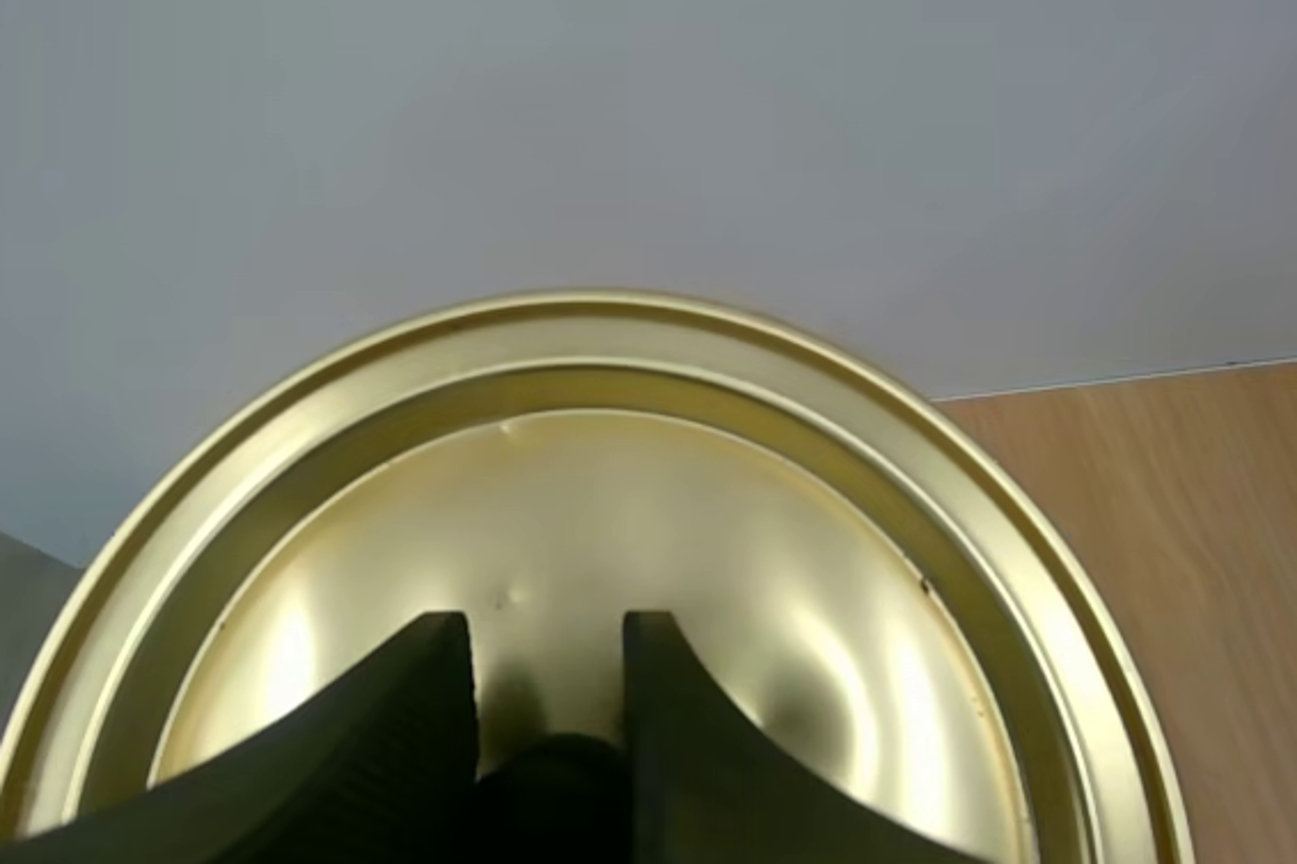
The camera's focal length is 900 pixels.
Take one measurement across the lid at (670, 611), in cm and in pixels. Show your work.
Real span ≈ 15.0 cm
Edges: (108, 547), (1130, 665)
Apparent span = sqrt((1130 - 108)^2 + (665 - 547)^2) = 1029 px
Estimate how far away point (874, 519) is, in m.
0.141
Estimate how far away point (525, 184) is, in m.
0.263
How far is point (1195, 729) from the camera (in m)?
0.292
